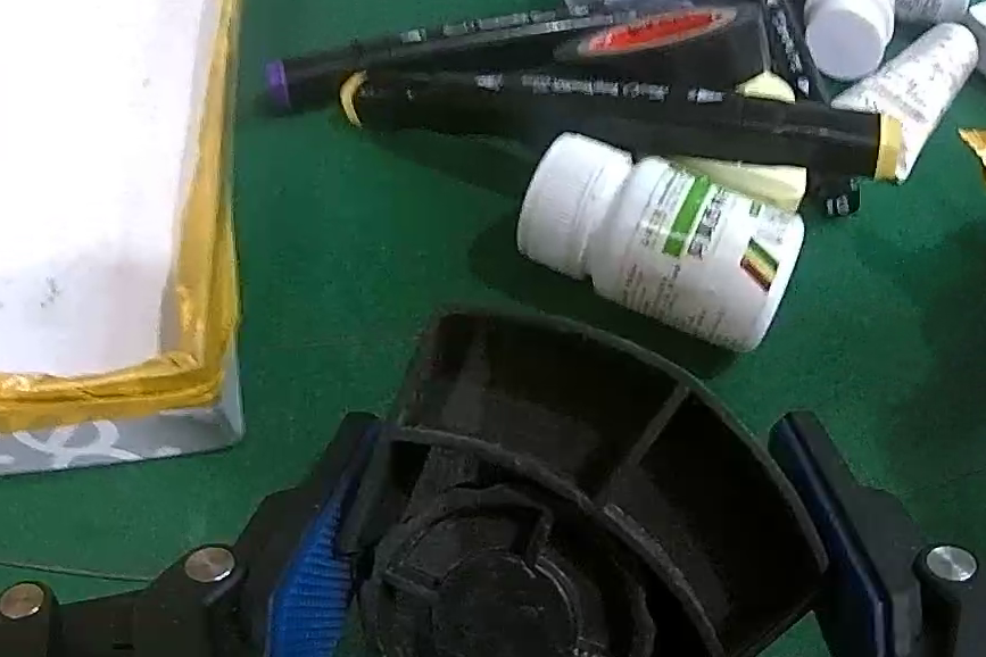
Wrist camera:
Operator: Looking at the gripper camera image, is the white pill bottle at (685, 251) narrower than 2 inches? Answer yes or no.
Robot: Yes
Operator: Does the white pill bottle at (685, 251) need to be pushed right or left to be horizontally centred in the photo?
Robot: Left
